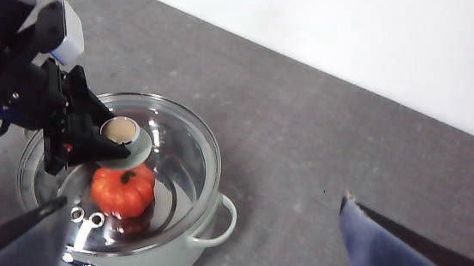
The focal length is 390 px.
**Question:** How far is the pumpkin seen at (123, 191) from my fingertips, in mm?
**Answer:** About 357 mm

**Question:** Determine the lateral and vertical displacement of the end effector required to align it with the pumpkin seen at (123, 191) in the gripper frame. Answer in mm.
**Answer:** Left 100 mm / down 166 mm

